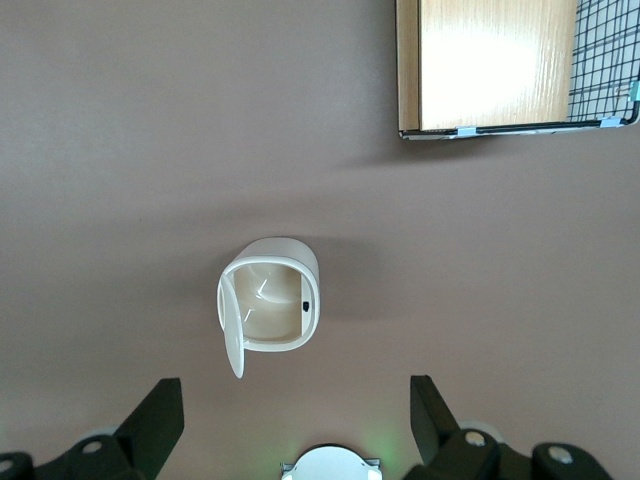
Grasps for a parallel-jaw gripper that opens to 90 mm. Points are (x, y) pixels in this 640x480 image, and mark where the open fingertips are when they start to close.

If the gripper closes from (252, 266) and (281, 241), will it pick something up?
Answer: No

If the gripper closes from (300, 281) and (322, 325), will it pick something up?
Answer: No

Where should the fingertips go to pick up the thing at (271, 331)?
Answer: [[287, 295], [335, 312]]

